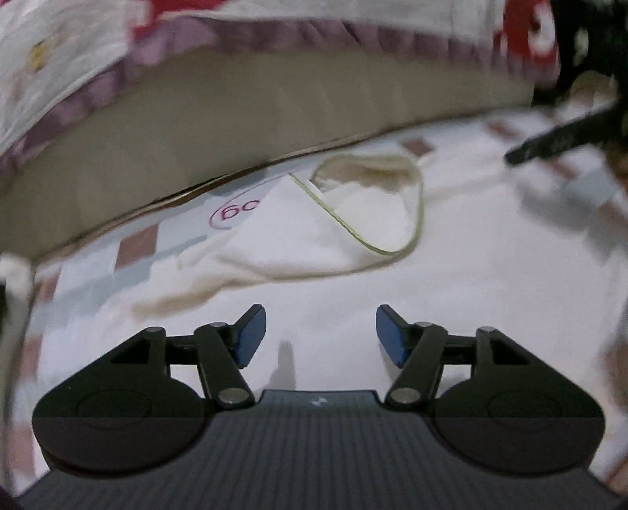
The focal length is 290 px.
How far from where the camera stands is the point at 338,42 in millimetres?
320

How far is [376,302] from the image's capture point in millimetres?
224

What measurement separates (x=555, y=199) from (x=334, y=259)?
0.285 metres

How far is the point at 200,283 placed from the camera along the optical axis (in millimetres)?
263

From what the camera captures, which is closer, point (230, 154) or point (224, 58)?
point (224, 58)

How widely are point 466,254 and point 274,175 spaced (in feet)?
0.846

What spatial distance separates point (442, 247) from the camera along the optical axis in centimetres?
24.5

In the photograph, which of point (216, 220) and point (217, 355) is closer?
point (217, 355)

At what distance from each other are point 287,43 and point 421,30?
199 mm

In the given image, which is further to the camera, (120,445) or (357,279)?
(357,279)

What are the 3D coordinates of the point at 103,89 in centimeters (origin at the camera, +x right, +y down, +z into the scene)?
(-28.0, -21.6, 26.2)

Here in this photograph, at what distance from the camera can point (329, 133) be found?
0.422 metres

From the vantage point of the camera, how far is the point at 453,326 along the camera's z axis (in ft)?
0.646

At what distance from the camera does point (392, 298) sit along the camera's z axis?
8.78 inches

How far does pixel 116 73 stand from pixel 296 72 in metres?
0.246

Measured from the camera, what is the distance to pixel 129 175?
0.362m

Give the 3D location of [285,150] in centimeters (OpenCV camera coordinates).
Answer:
(-4.8, -15.5, 42.2)

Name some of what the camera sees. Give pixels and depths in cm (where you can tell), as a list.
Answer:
- mattress (236, 130): 37.7 cm
- white garment (314, 235)
